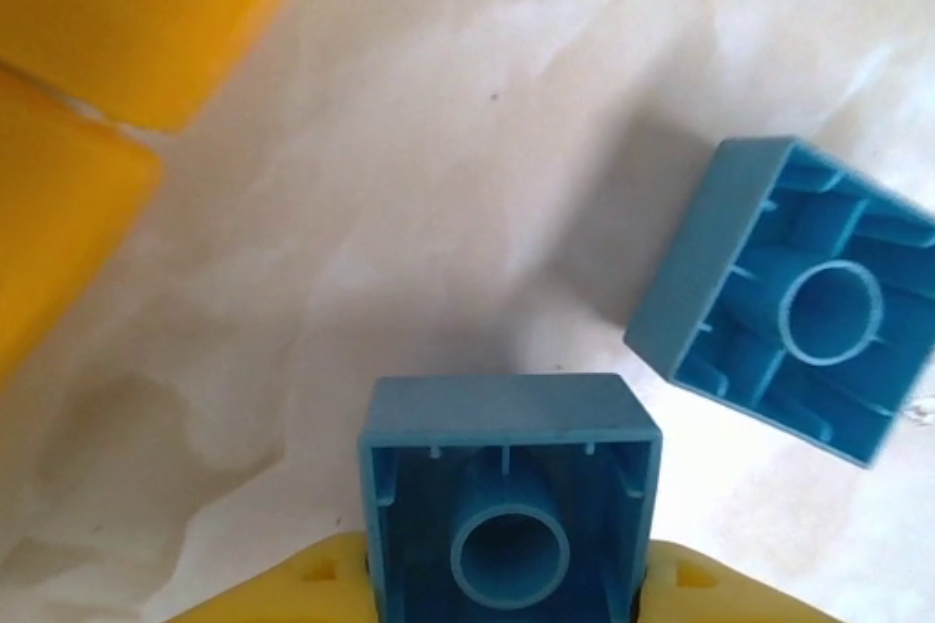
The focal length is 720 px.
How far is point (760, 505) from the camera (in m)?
0.119
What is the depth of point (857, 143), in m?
0.107
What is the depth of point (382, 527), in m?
0.076
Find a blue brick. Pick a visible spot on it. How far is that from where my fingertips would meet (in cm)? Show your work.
Where the fingertips would meet: at (507, 584), depth ≈ 9.4 cm
Blue brick: at (808, 289), depth ≈ 9.3 cm
Forward = object depth − fingertip depth = 9.3 − 9.4 = -0.1 cm
Right of the fingertips ≈ 3.9 cm
Down from the fingertips ≈ -3.8 cm
Total distance = √(forward² + right² + down²) = √((-0.1)² + 3.9² + (-3.8)²) = 5.4 cm
